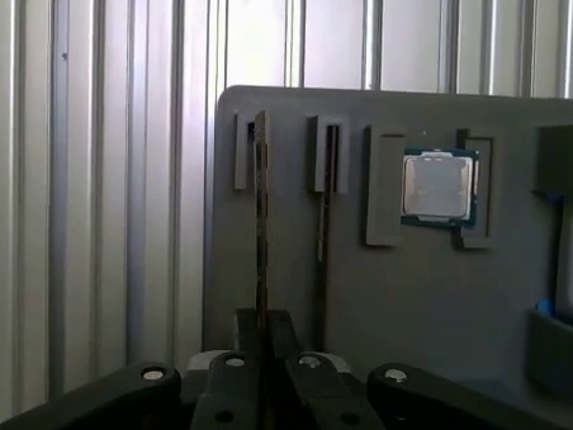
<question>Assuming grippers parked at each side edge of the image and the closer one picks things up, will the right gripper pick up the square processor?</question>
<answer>Yes.</answer>
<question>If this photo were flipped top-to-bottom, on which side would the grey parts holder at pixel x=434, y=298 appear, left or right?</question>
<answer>Right.</answer>
